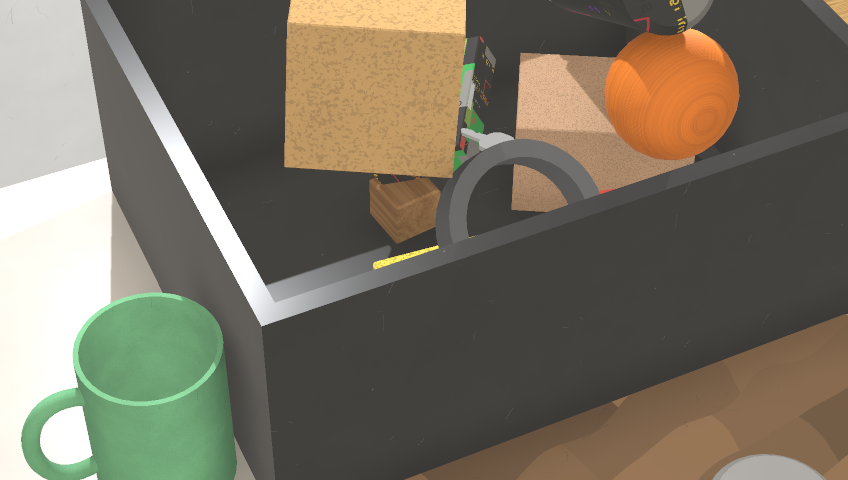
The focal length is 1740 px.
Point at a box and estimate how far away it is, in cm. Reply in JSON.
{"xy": [374, 85], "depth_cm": 96.1}
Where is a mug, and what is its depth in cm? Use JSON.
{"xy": [145, 368], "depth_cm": 99.8}
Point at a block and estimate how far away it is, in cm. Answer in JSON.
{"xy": [404, 207], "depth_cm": 110.8}
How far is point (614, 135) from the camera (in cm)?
109.8
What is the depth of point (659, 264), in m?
0.969
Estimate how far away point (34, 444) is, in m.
0.935
